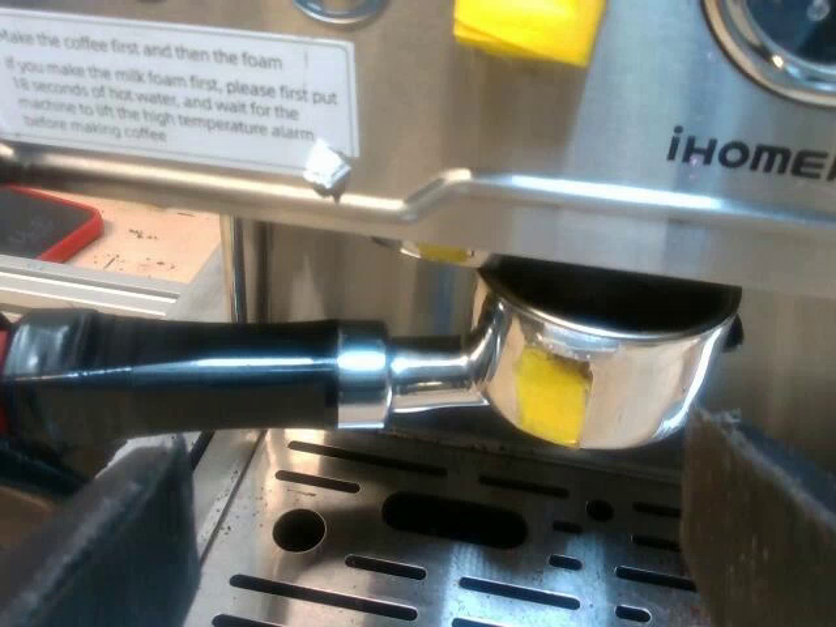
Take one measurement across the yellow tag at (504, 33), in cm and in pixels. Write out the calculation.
Real size ≈ 2.2 cm
Edge pixels: (453, 33), (596, 33)
Apparent size = 596 - 453 = 143 px
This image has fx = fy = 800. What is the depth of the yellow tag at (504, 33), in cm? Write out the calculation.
Depth = focal length × real size / apparent size = 800 × 2.2 / 143 = 12.3 cm
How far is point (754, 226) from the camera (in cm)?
14.1
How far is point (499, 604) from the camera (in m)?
0.280
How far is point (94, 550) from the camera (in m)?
0.076
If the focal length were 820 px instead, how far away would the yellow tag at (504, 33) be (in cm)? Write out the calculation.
Depth = focal length × real size / apparent size = 820 × 2.2 / 143 = 12.6 cm
